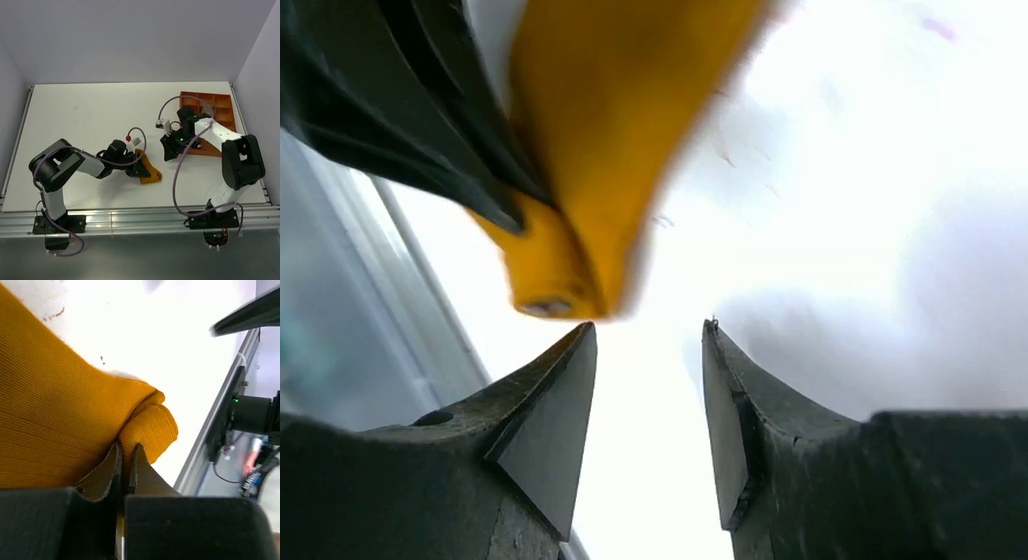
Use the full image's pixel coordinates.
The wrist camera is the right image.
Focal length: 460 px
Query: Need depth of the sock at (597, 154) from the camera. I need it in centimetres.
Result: 18.0 centimeters
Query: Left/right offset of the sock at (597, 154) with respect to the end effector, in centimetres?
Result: 2.1 centimeters left
